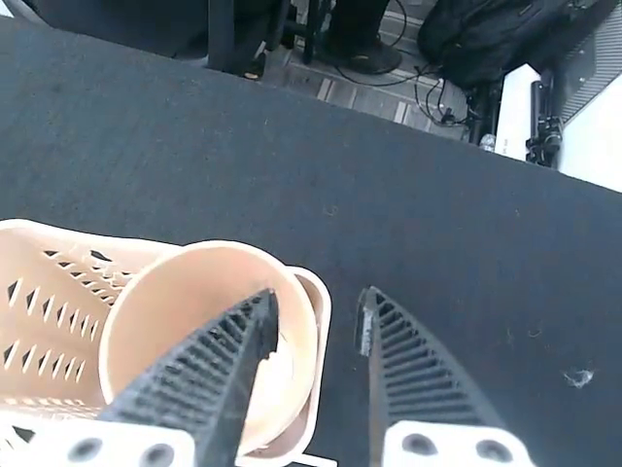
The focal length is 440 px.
1. Please report the distance between the lens and the point at column 517, row 225. Use m. Use a full sentence.
From the viewpoint of this photo, the point at column 517, row 225 is 0.365 m away.
2. Measure how far the point at column 217, row 403 and the point at column 99, row 44 are from each other. Use m. Reply in plain English.
Straight-line distance, the point at column 217, row 403 to the point at column 99, row 44: 0.409 m.
3. Between the point at column 587, row 108 and the point at column 458, row 25, what's the distance? Use m. Use a full sentence.
From the point at column 587, row 108 to the point at column 458, row 25 it is 0.387 m.
4. Estimate how far from the lens the point at column 597, row 385 is. Use m. Use a full sentence.
Seen from the camera, the point at column 597, row 385 lies at a depth of 0.326 m.
5. how much further back is the point at column 458, row 25 compared to the point at column 465, row 321
Use m. Use a full sentence.
The difference in camera distance, the point at column 458, row 25 minus the point at column 465, row 321, is 0.796 m.
6. How far into the scene is the point at column 217, row 403, counting from the camera? Use m. Use a full sentence.
In camera coordinates, the point at column 217, row 403 has a depth of 0.089 m.
7. What's the camera's distance to the point at column 587, row 108? Use m. Use a full sentence.
Seen from the camera, the point at column 587, row 108 lies at a depth of 0.941 m.
8. Please report the distance between the lens and the point at column 99, row 44. Use m. Use a full sentence.
The point at column 99, row 44 is at a depth of 0.402 m.
